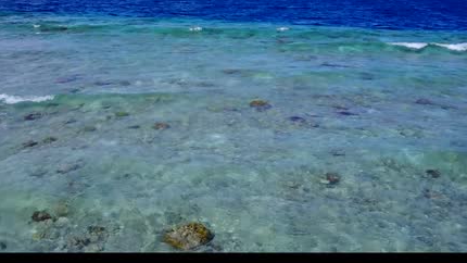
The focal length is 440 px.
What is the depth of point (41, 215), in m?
7.000
